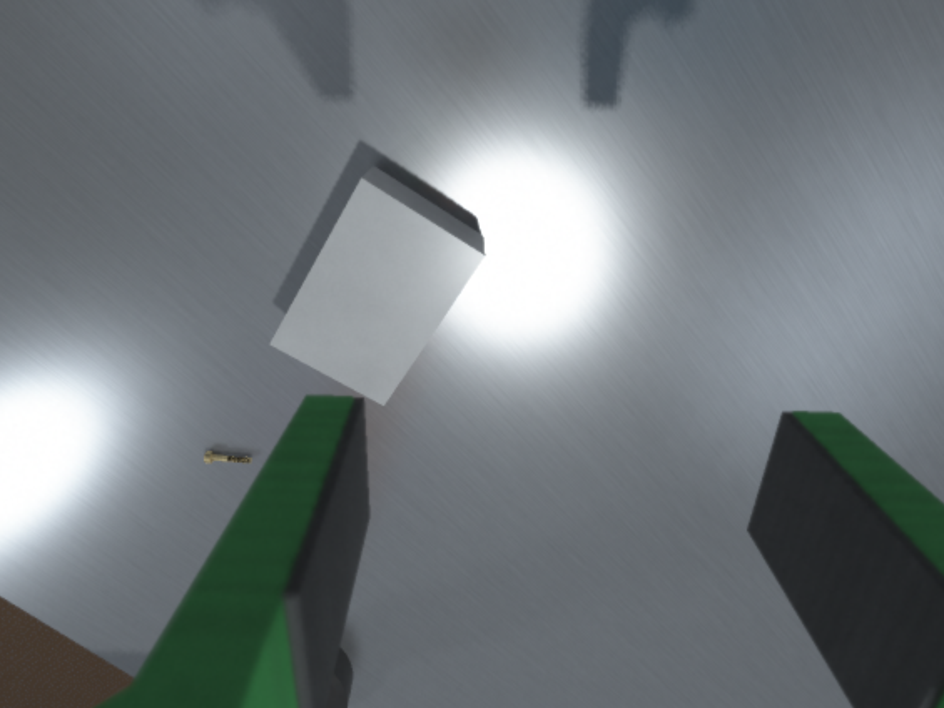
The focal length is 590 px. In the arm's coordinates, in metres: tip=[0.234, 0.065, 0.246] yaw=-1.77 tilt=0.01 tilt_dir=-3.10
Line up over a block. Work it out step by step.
Block: at (380, 288)
Where the gripper would land: (509, 227)
Error right in the image ≈ -0.049 m
Error up in the image ≈ -0.017 m
Image right, in the arm's axes = (cos(yaw), sin(yaw)) = (cos(-1.77), sin(-1.77)) = (-0.198, -0.980)
Image up, in the arm's axes = (-sin(yaw), cos(yaw)) = (0.980, -0.198)
Move = error right · image right + error up · image up = -0.049 · (-0.198, -0.980) + (-0.017) · (0.980, -0.198) = (-0.007, 0.051) m
New position = tip + move = (0.234, 0.065) + (-0.007, 0.051) = (0.227, 0.116) m
Length of the move = √((-0.007)² + 0.051²) = 0.051 m
Lined up before moving (within 0.02 m)? 0.051 ≥ 0.02, so no
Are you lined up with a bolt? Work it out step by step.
Bolt: at (213, 458)
Where the gripper would land: (509, 227)
Error right in the image ≈ -0.134 m
Error up in the image ≈ -0.114 m
Image right, in the arm's axes = (cos(yaw), sin(yaw)) = (cos(-1.77), sin(-1.77)) = (-0.198, -0.980)
Image up, in the arm's axes = (-sin(yaw), cos(yaw)) = (0.980, -0.198)
Move = error right · image right + error up · image up = -0.134 · (-0.198, -0.980) + (-0.114) · (0.980, -0.198) = (-0.085, 0.154) m
New position = tip + move = (0.234, 0.065) + (-0.085, 0.154) = (0.149, 0.219) m
Length of the move = √((-0.085)² + 0.154²) = 0.176 m
Lined up (within 0.02 m)? 0.176 ≥ 0.02, so no
